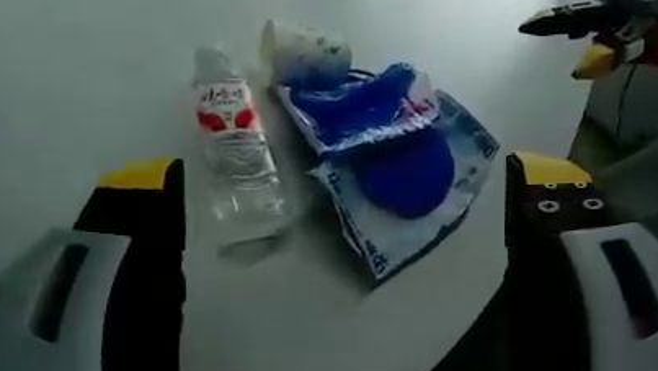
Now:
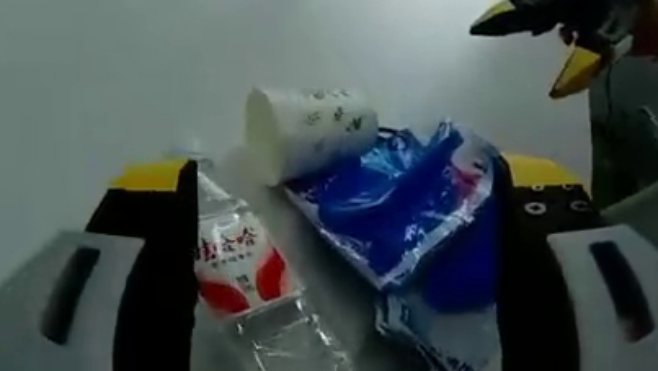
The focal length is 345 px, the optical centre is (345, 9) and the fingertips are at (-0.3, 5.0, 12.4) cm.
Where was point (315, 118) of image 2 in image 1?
[302, 39]
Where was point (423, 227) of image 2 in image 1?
[368, 126]
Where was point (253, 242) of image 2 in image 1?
[241, 97]
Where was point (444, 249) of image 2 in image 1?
[384, 146]
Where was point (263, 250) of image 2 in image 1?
[245, 104]
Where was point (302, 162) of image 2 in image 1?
[289, 70]
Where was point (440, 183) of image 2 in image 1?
[394, 107]
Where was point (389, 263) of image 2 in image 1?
[332, 139]
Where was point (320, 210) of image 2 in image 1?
[291, 92]
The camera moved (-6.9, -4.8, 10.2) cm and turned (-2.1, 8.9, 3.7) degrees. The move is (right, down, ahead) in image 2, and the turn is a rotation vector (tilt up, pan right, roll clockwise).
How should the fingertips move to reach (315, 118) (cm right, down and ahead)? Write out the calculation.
Match in image 1: (302, 39)
Lens distortion: small
Corrected for the turn = (302, 39) rotated by (2.1, -8.9, -3.7) degrees = (248, 32)
Disparity in y = 32 - 118 = -86 px
Pixels from centre = 32 - 9 = 23 px
Depth = (focal length · move down - pixels from centre · move ahead) / disparity = (345 · (-4.8) - 23 · 10.2) / (-86) = (-1656 - 234.6) / (-86) = -1890.6 / (-86) = 22.0 cm
Right of the camera ≈ -2.0 cm
Down from the camera ≈ 7.2 cm
From the fingertips = (right, down, depth) - fingertips = (-2.0, 7.2, 22.0) - (-0.3, 5.0, 12.4) = (-1.7, 2.2, 9.6) cm
Would closing now pinch that exact spot? no
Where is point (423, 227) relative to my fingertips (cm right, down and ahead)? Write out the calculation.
Match in image 1: (368, 126)
Lens distortion: too large to triangulate
Depth by eye ≈ 18.2 cm
Right of the camera ≈ 4.9 cm
Down from the camera ≈ 13.8 cm
From the fingertips = (right, down, depth) - fingertips = (4.9, 13.8, 18.2) - (-0.3, 5.0, 12.4) = (5.2, 8.8, 5.8) cm
Would closing now pinch that exact spot? no
